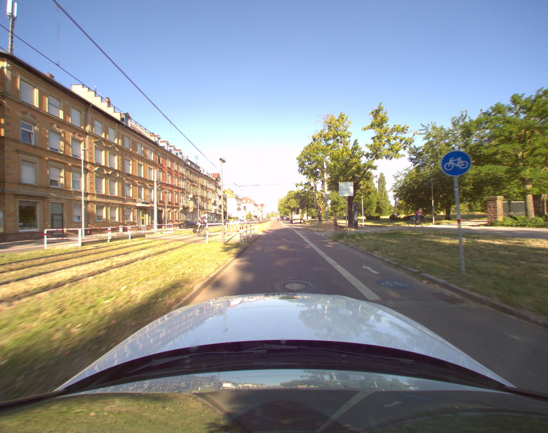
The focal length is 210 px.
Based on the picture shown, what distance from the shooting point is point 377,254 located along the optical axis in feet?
25.6

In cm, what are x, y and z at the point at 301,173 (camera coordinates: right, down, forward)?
(475, -815, 4092)

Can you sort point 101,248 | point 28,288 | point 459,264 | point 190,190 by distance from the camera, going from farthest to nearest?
point 190,190 → point 101,248 → point 459,264 → point 28,288

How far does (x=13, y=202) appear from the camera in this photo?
706 inches

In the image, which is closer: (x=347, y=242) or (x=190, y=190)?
(x=347, y=242)

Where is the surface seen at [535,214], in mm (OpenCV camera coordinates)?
(21452, -79, 17071)

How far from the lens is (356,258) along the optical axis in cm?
763

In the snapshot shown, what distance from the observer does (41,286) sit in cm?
437

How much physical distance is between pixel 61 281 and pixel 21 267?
11.8ft

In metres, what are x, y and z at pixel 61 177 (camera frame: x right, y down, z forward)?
(-23.25, -3.99, 22.06)

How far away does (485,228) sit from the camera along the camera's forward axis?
14.1 metres

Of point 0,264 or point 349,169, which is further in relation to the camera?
point 349,169

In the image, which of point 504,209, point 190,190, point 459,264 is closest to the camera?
point 459,264

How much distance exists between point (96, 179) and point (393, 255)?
33.9 meters

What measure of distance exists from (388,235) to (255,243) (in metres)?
8.30

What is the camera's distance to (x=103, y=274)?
5163mm

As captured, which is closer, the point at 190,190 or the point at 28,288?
the point at 28,288

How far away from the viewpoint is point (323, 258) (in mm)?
7587

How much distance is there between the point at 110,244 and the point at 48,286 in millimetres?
9980

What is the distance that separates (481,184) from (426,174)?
5410 millimetres

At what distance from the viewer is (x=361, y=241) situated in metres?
11.4

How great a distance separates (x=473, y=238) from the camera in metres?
10.1

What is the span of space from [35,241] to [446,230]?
3356 cm
